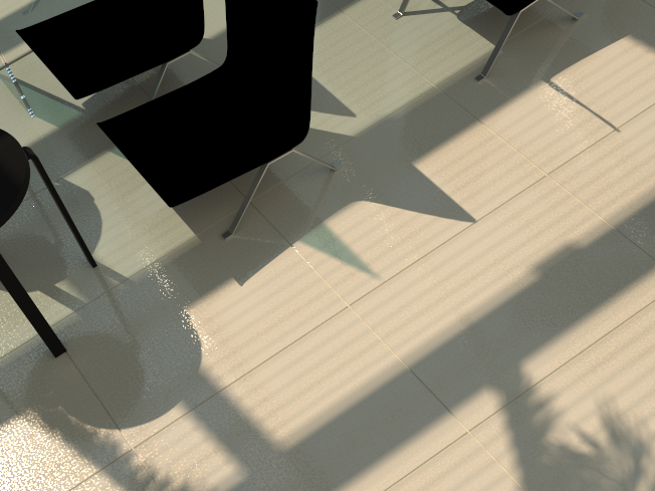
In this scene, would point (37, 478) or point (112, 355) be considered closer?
point (37, 478)

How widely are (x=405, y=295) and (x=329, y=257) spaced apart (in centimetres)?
42

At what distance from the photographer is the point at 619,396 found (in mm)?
3468

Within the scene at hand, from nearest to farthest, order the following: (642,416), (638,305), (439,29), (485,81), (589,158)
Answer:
(642,416), (638,305), (589,158), (485,81), (439,29)

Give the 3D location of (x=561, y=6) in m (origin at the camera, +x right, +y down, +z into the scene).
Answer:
(1.20, -1.19, 5.01)

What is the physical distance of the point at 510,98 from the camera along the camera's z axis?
4626 millimetres

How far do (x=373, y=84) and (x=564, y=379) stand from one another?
6.50 feet

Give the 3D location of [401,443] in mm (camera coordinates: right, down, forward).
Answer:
(299, 778, 3448)

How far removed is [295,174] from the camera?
450 centimetres

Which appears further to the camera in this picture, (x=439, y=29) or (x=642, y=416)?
(x=439, y=29)

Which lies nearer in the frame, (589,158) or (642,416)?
(642,416)

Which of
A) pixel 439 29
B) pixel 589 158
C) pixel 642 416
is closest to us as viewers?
pixel 642 416

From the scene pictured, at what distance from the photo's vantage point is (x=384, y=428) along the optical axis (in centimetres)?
350

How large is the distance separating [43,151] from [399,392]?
2445 millimetres

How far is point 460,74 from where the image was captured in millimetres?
4785

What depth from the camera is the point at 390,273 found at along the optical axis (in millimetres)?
4019

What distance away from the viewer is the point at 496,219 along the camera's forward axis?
163 inches

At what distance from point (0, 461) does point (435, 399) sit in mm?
1875

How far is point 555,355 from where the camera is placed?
11.9 feet

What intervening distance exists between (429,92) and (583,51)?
0.79 metres

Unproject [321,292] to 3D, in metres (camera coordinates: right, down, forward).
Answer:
(-0.02, 0.21, 4.00)

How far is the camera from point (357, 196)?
435cm

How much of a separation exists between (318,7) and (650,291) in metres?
2.53
